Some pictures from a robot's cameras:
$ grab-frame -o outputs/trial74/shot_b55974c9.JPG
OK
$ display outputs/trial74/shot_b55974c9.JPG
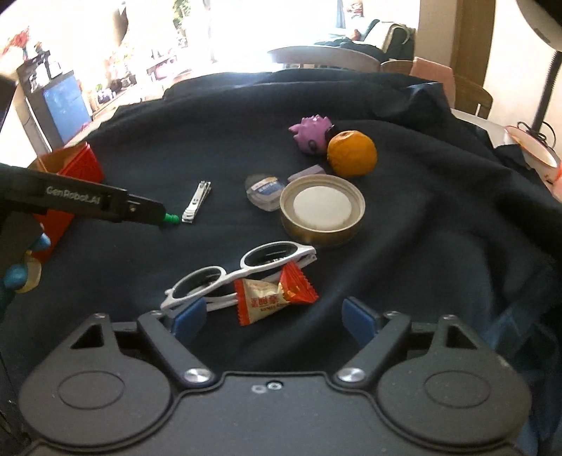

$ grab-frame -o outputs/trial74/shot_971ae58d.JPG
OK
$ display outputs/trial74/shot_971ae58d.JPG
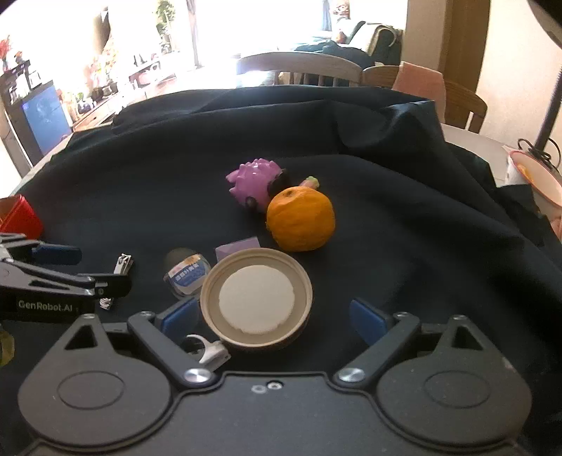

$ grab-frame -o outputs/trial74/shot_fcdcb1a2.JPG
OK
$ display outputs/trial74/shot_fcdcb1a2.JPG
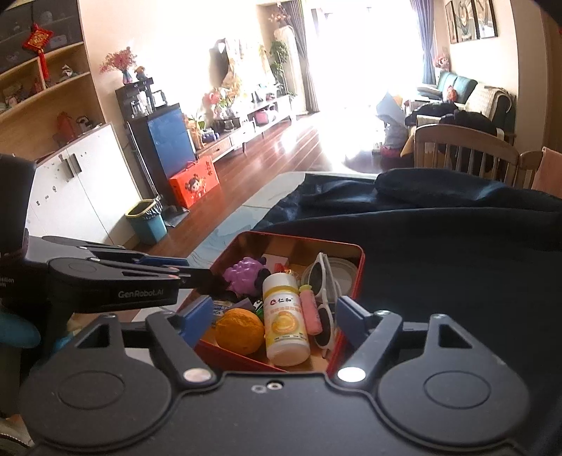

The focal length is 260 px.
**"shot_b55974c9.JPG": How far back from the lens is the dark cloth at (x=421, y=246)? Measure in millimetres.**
216 mm

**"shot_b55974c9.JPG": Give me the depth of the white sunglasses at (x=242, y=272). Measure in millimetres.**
188 mm

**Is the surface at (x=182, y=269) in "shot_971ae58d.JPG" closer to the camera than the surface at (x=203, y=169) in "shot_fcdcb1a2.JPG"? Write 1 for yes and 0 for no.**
1

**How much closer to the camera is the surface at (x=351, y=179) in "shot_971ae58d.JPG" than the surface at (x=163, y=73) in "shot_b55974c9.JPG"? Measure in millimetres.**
2633 mm

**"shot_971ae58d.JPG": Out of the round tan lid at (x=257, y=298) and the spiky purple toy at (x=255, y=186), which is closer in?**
the round tan lid

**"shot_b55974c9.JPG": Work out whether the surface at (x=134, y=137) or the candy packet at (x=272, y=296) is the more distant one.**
the surface at (x=134, y=137)

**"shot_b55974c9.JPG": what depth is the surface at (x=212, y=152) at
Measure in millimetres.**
334 mm

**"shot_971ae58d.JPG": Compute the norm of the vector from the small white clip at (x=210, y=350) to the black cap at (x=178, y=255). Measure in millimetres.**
93 mm

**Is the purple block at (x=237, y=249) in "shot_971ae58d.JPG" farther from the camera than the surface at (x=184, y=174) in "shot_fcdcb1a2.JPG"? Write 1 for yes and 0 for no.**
0

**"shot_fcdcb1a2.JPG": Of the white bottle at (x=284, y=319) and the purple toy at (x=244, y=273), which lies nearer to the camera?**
the white bottle

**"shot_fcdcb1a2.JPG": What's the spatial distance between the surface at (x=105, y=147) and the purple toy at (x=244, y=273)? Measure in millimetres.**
1875 mm

